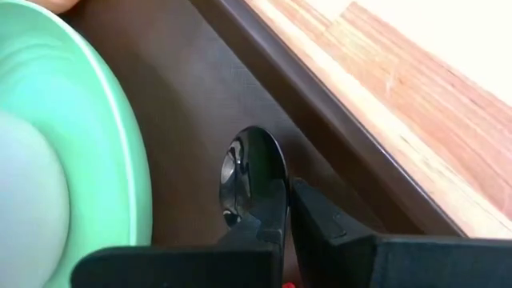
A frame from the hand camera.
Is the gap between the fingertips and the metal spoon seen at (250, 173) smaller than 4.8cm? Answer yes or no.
yes

